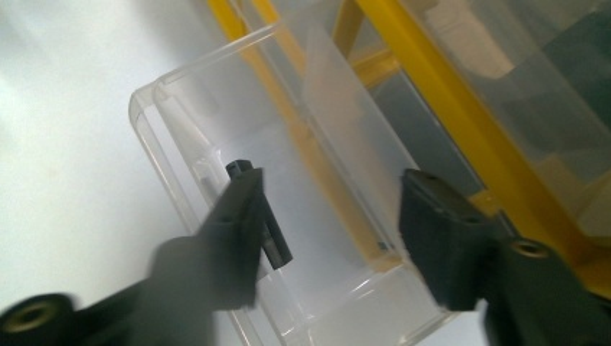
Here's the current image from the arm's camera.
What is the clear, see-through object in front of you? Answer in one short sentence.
It is a transparent plastic container, like a bin or drawer.
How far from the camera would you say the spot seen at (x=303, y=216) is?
About 29.6 cm
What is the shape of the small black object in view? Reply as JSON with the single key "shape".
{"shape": "long thin rod"}
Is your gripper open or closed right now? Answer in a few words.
It's open.
